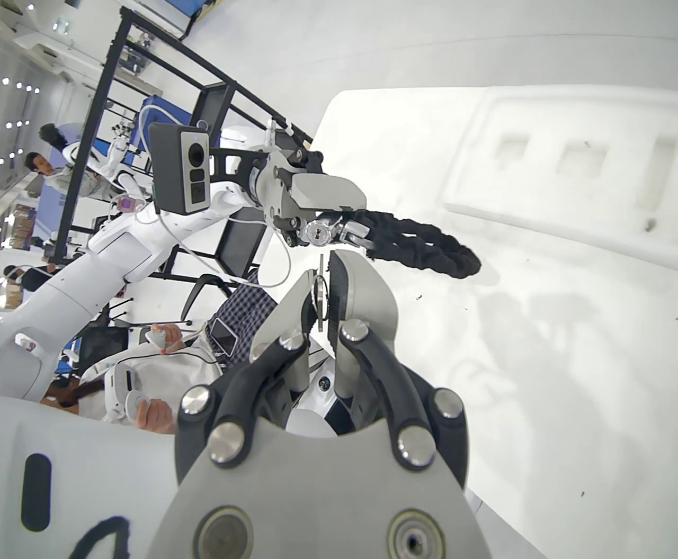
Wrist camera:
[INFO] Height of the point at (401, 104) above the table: 0.000 m.
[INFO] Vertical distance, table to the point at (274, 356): 0.406 m.
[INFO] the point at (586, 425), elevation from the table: 0.000 m.
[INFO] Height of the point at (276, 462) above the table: 0.419 m.
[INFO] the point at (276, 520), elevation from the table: 0.424 m.
